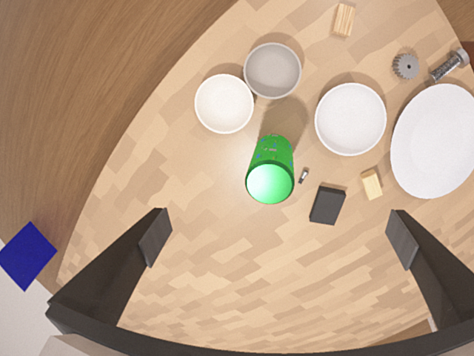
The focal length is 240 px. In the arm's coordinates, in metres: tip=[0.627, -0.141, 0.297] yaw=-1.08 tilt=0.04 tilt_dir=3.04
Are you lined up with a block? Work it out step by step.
Block: pixel (344, 20)
Spot straight below the gripper: (284, 101)
Offset right in the picture ≈ 0.091 m
Offset up in the picture ≈ 0.136 m
Picture right, in the arm's axes = (cos(yaw), sin(yaw)) = (cos(-1.08), sin(-1.08)) = (0.471, -0.882)
Picture up, in the arm's axes = (-sin(yaw), cos(yaw)) = (0.882, 0.471)
Move = offset right × picture right + offset up × picture up = 0.091 × (0.471, -0.882) + 0.136 × (0.882, 0.471) = (0.163, -0.016) m
New position = tip + move = (0.627, -0.141) + (0.163, -0.016) = (0.790, -0.157) m
Length of the move = √(0.163² + (-0.016)²) = 0.164 m
Lined up (within 0.02 m)? 0.164 ≥ 0.02, so no
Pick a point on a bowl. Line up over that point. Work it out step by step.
Bowl: pixel (272, 70)
Spot straight below the gripper: (284, 101)
Offset right in the picture ≈ -0.018 m
Offset up in the picture ≈ 0.051 m
Picture right, in the arm's axes = (cos(yaw), sin(yaw)) = (cos(-1.08), sin(-1.08)) = (0.471, -0.882)
Picture up, in the arm's axes = (-sin(yaw), cos(yaw)) = (0.882, 0.471)
Move = offset right × picture right + offset up × picture up = -0.018 × (0.471, -0.882) + 0.051 × (0.882, 0.471) = (0.037, 0.040) m
New position = tip + move = (0.627, -0.141) + (0.037, 0.040) = (0.664, -0.101) m
Length of the move = √(0.037² + 0.040²) = 0.054 m
Lined up to begin with (within 0.02 m)? 0.054 ≥ 0.02, so no
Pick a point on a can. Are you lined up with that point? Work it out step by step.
Can: pixel (271, 170)
Spot straight below the gripper: (284, 101)
Offset right in the picture ≈ -0.014 m
Offset up in the picture ≈ -0.069 m
Picture right, in the arm's axes = (cos(yaw), sin(yaw)) = (cos(-1.08), sin(-1.08)) = (0.471, -0.882)
Picture up, in the arm's axes = (-sin(yaw), cos(yaw)) = (0.882, 0.471)
Move = offset right × picture right + offset up × picture up = -0.014 × (0.471, -0.882) + (-0.069) × (0.882, 0.471) = (-0.067, -0.020) m
New position = tip + move = (0.627, -0.141) + (-0.067, -0.020) = (0.560, -0.161) m
Length of the move = √((-0.067)² + (-0.020)²) = 0.070 m
Lined up (within 0.02 m)? 0.070 ≥ 0.02, so no
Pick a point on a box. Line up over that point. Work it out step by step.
Box: pixel (326, 205)
Spot straight below the gripper: (284, 101)
Offset right in the picture ≈ 0.084 m
Offset up in the picture ≈ -0.188 m
Picture right, in the arm's axes = (cos(yaw), sin(yaw)) = (cos(-1.08), sin(-1.08)) = (0.471, -0.882)
Picture up, in the arm's axes = (-sin(yaw), cos(yaw)) = (0.882, 0.471)
Move = offset right × picture right + offset up × picture up = 0.084 × (0.471, -0.882) + (-0.188) × (0.882, 0.471) = (-0.126, -0.163) m
New position = tip + move = (0.627, -0.141) + (-0.126, -0.163) = (0.501, -0.304) m
Length of the move = √((-0.126)² + (-0.163)²) = 0.206 m
Lined up to begin with (within 0.02 m)? 0.206 ≥ 0.02, so no
